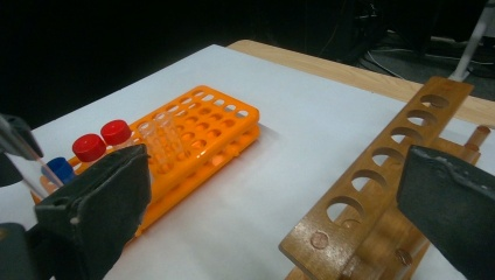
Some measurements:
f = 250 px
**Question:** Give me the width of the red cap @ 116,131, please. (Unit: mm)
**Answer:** 21 mm.

